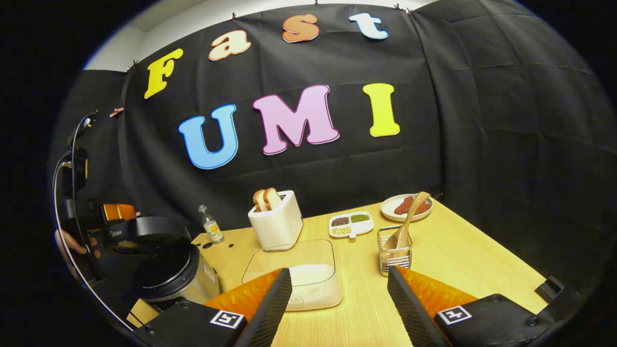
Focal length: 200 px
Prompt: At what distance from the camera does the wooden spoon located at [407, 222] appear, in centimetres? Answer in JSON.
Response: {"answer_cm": 38.6}

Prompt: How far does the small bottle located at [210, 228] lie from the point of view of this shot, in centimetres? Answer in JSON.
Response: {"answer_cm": 73.8}

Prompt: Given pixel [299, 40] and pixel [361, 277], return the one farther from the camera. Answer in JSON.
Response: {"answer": "pixel [299, 40]"}

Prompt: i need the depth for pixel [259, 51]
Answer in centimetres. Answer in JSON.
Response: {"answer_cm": 78.1}

